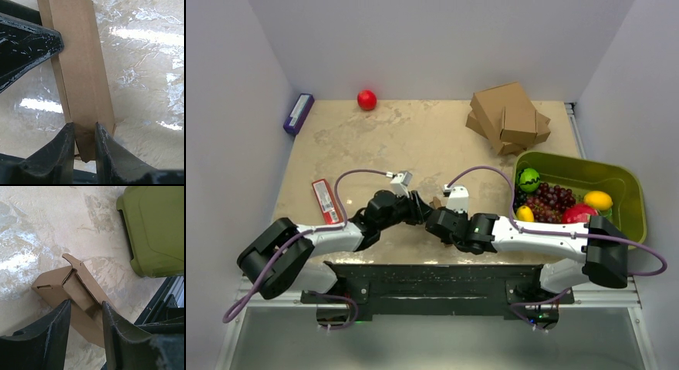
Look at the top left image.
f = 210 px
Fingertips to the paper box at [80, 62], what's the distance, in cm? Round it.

5

